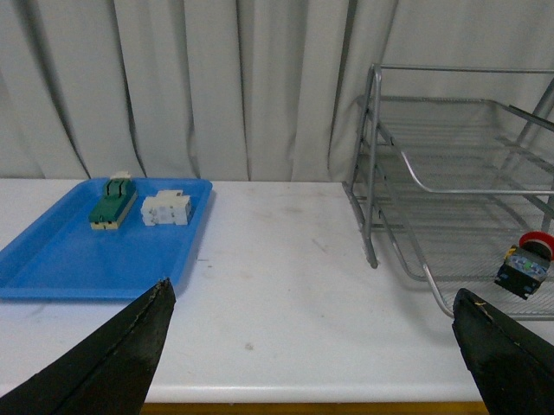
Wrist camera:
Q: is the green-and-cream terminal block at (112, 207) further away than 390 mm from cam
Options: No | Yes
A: Yes
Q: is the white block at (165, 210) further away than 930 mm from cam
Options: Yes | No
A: No
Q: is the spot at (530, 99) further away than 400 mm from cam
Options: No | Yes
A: Yes
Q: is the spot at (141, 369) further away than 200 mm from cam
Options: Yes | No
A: No
